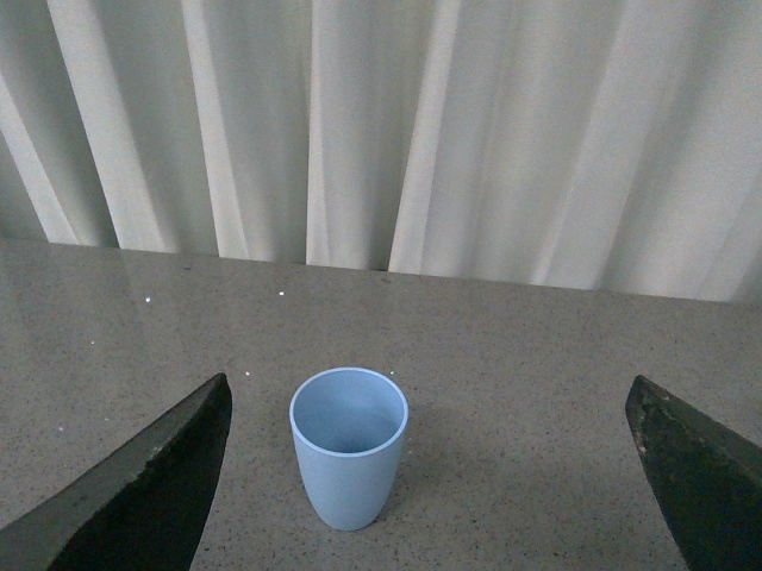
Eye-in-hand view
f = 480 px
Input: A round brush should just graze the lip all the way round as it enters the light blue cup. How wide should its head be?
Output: 74 mm.
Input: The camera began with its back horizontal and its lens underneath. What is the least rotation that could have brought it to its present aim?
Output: 59 deg.
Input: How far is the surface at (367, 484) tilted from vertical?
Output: 7 deg.
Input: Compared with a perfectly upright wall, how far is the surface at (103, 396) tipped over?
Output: 90 deg.
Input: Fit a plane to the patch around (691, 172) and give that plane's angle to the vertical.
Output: 4 deg.
